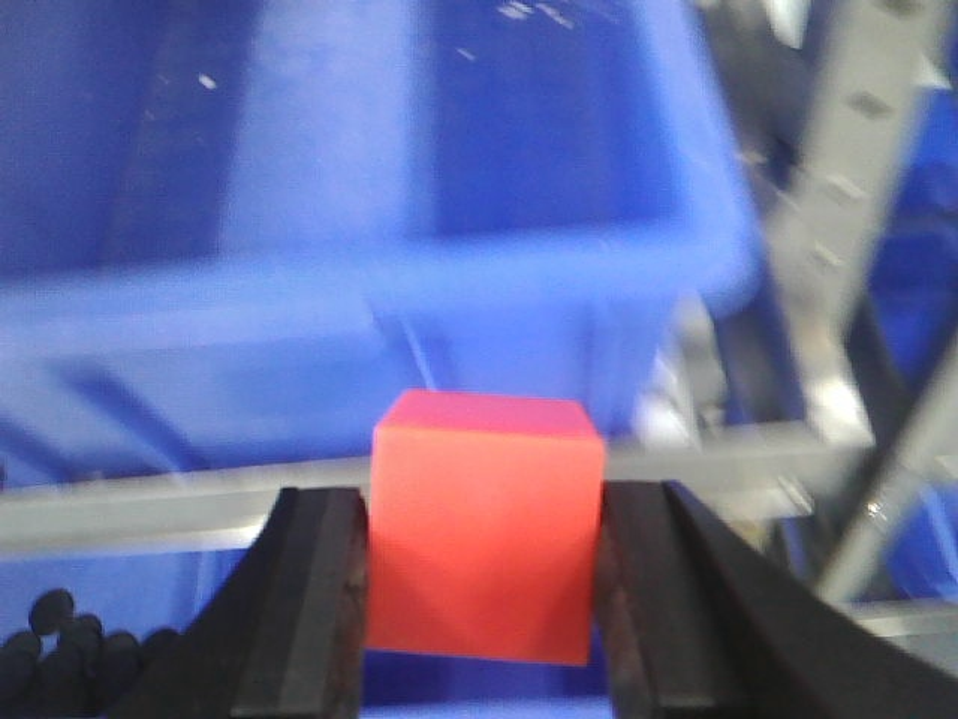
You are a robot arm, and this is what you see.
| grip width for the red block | 31mm |
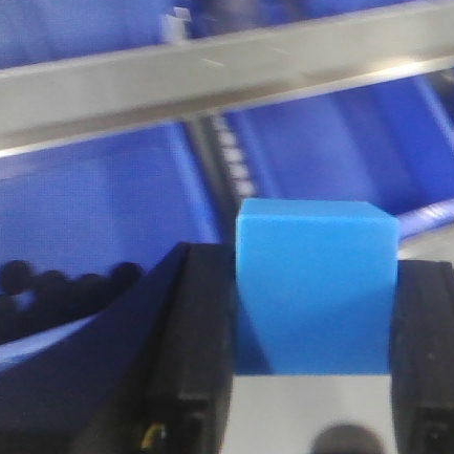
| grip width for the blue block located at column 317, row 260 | 32mm |
